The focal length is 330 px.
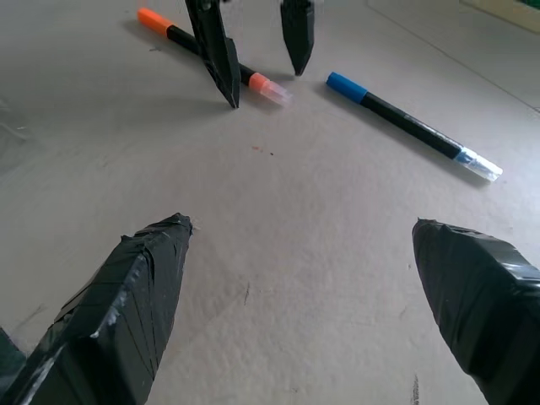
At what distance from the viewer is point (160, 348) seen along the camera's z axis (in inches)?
3.05

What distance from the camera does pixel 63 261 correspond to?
0.17 m

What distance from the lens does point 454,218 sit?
0.704 ft

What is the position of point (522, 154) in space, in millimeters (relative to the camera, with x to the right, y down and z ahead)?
(197, -38, 252)

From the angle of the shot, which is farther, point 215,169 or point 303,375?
point 215,169

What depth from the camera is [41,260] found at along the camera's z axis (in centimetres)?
16.5

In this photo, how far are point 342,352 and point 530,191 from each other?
18.6 centimetres

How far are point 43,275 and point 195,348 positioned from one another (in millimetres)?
83

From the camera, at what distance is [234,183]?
203 millimetres

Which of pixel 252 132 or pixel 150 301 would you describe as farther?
pixel 252 132

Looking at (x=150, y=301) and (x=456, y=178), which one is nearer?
(x=150, y=301)

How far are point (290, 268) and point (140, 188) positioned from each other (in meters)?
0.10

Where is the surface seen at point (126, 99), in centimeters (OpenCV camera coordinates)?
(-9.4, -7.0, 22.2)

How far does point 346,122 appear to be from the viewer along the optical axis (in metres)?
0.24

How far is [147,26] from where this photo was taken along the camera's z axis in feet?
0.85

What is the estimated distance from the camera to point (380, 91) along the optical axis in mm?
264

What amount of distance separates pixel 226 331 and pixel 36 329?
0.284ft

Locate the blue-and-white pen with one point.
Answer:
(407, 120)
